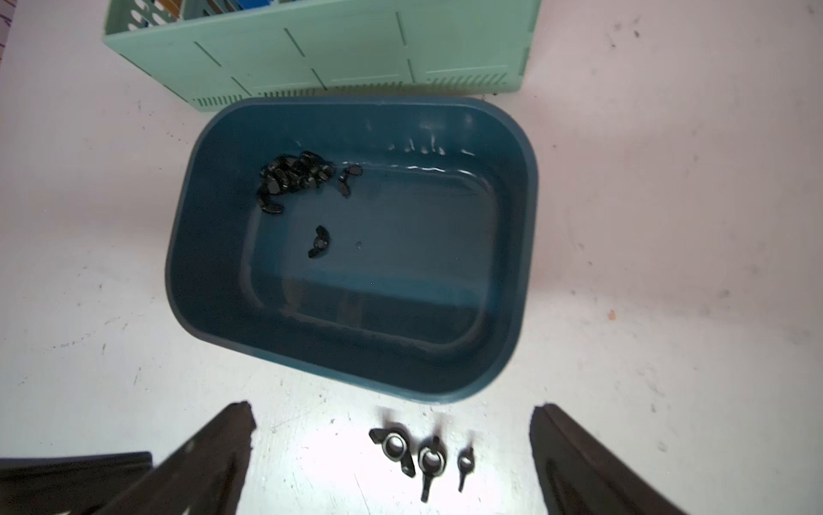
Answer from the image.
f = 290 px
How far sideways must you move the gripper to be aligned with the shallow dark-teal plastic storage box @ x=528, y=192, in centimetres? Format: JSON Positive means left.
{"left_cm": -7.0}
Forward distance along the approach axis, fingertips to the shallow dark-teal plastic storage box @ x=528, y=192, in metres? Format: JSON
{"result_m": 0.093}
